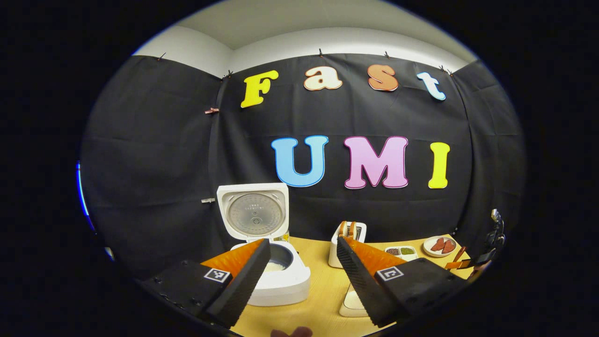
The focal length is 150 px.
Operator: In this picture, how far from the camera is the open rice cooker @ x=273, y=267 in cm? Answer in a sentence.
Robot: The camera sees the open rice cooker @ x=273, y=267 at a depth of 44.8 centimetres.
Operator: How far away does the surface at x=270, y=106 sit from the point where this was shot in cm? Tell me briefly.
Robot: The camera depth at the surface at x=270, y=106 is 86.2 centimetres.
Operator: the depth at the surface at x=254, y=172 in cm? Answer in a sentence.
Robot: The z-distance from the camera to the surface at x=254, y=172 is 90.7 centimetres.
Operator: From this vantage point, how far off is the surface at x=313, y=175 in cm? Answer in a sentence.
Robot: The distance between the lens and the surface at x=313, y=175 is 81.8 centimetres.
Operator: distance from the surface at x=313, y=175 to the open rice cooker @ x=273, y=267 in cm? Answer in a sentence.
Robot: Going straight from the surface at x=313, y=175 to the open rice cooker @ x=273, y=267 covers 55.8 centimetres.
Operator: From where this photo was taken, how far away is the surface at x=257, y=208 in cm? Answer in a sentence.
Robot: Relative to the camera, the surface at x=257, y=208 sits at a depth of 49.3 centimetres.
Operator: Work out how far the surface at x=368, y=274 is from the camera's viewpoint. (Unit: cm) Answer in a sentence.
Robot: Relative to the camera, the surface at x=368, y=274 sits at a depth of 6.7 centimetres.
